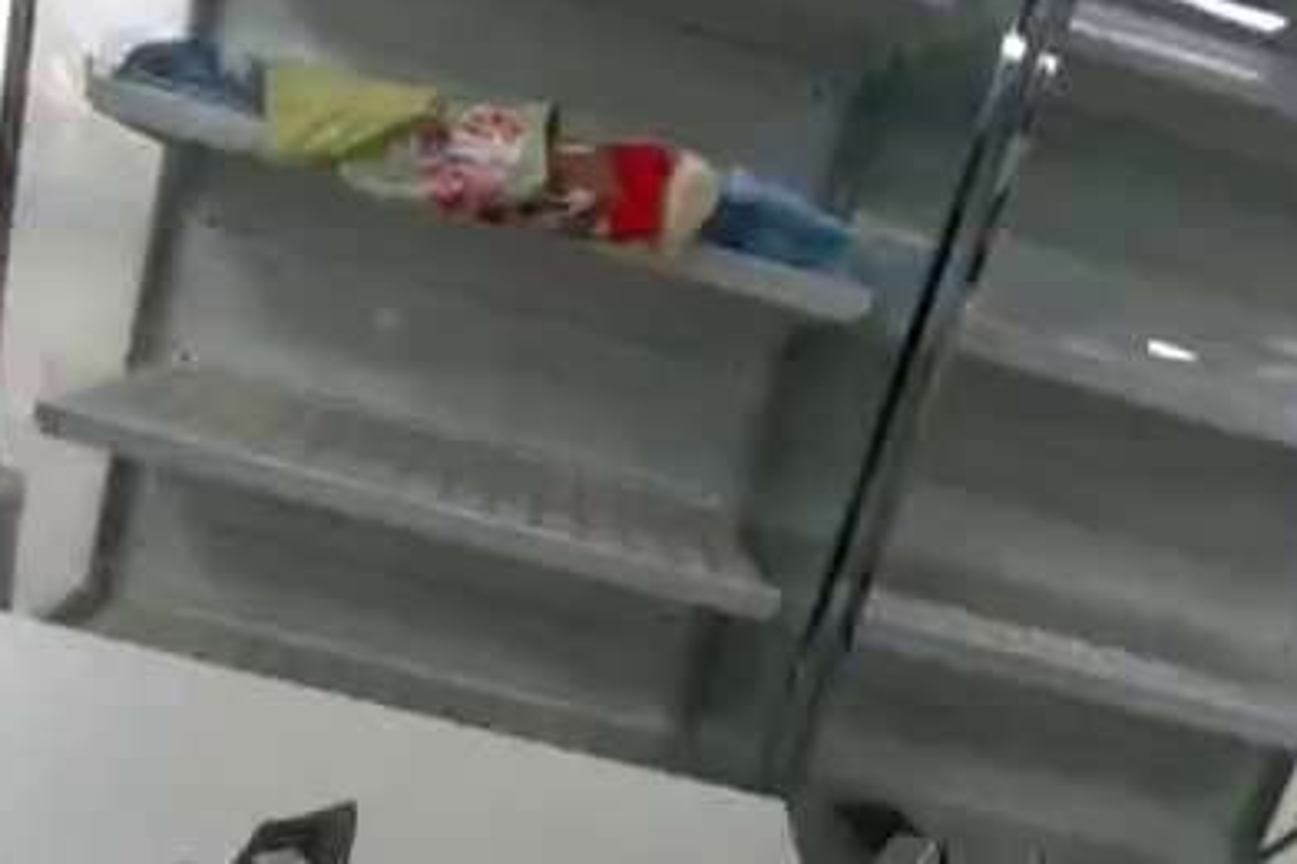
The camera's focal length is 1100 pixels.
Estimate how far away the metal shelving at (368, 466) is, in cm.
138.5
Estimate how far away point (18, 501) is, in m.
1.304
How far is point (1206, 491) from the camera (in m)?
1.526
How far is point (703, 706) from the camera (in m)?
1.662
